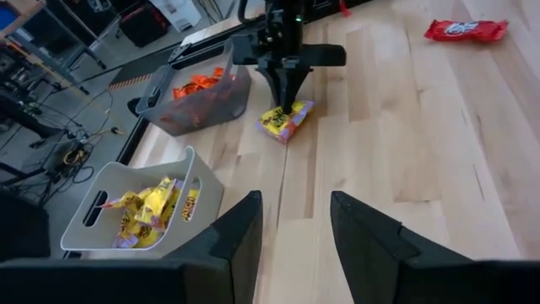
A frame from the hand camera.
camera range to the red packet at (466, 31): 349 mm
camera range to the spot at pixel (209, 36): 718 mm
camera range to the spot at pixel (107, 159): 2445 mm
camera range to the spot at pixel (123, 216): 404 mm
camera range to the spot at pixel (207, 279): 44 mm
